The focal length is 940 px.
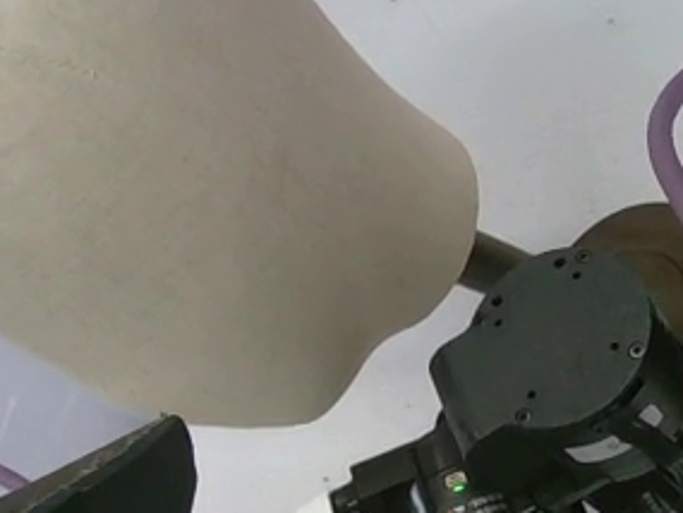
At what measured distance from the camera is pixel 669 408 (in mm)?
255

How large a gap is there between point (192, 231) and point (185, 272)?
1.4cm

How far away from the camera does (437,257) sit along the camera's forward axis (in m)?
0.377

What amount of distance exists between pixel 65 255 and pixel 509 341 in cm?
13.2

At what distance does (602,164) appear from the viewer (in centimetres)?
62.1

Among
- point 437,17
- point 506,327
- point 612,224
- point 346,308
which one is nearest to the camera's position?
point 506,327

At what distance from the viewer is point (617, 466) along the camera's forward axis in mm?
268

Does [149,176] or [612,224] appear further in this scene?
[612,224]

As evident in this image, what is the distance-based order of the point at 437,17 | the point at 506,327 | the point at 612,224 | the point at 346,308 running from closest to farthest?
1. the point at 506,327
2. the point at 346,308
3. the point at 612,224
4. the point at 437,17

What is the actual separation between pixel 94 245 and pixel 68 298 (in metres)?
0.021

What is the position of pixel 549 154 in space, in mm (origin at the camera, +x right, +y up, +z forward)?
(149, 72, 662)

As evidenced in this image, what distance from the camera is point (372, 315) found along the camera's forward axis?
359 millimetres

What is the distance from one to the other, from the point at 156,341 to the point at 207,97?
7.9 cm

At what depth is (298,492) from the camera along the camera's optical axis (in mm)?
784

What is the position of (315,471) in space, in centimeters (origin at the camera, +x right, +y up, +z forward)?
(-2.1, -17.7, 77.3)

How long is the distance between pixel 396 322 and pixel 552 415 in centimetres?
13.3

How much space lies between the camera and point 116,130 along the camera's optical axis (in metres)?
0.281

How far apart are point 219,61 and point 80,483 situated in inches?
7.96

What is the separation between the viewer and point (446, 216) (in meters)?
0.377

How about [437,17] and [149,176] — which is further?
[437,17]

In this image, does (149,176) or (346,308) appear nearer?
(149,176)

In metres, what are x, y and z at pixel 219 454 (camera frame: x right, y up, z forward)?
(-0.112, -0.186, 0.893)

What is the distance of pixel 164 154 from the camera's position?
11.37 inches
